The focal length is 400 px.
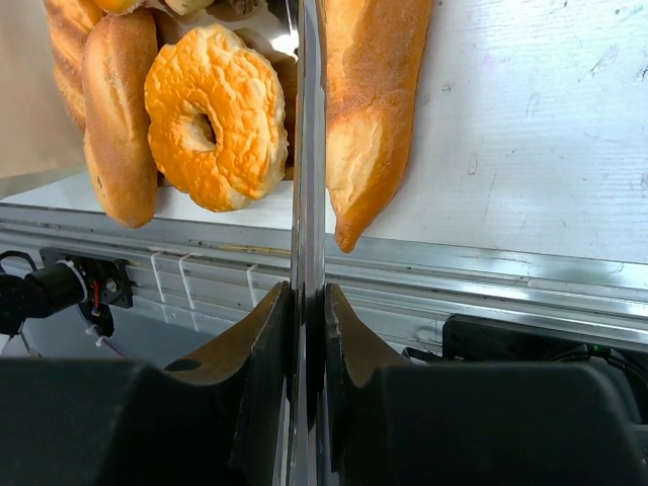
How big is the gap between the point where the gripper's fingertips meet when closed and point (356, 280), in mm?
198

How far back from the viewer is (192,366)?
0.074 meters

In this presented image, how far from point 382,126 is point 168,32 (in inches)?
8.86

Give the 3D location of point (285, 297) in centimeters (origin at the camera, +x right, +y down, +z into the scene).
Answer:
(-1.3, 1.6, 13.2)

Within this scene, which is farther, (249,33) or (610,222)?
(249,33)

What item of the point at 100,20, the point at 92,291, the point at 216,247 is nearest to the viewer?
the point at 100,20

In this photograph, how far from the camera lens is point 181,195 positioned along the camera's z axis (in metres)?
0.405

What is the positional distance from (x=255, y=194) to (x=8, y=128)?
27.7 cm

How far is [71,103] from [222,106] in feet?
0.633

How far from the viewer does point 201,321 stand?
46.5 cm

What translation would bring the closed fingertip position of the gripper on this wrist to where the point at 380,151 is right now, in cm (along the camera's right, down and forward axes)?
(3.9, -7.4, 8.6)

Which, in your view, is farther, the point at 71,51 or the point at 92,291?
the point at 92,291

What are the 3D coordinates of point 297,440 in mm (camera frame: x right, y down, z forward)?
(-9, 60, 124)

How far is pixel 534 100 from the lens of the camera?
228 millimetres

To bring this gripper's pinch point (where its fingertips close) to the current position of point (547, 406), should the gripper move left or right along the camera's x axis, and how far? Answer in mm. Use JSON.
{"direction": "right", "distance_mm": 24}

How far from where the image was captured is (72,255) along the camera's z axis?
0.558 metres

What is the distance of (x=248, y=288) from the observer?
410 mm

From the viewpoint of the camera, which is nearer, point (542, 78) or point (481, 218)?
point (542, 78)

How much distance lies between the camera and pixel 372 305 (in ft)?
1.126

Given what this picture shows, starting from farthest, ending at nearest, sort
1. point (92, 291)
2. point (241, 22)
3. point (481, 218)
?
point (92, 291)
point (241, 22)
point (481, 218)

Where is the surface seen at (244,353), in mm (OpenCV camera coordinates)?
(-17, 22, 83)

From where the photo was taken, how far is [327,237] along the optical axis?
340mm

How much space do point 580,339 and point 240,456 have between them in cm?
26.3

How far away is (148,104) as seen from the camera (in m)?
0.320

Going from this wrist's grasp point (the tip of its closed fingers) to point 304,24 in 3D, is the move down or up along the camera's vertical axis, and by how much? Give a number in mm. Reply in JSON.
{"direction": "up", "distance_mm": 99}

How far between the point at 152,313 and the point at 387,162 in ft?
1.319

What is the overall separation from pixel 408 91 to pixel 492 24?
60 mm
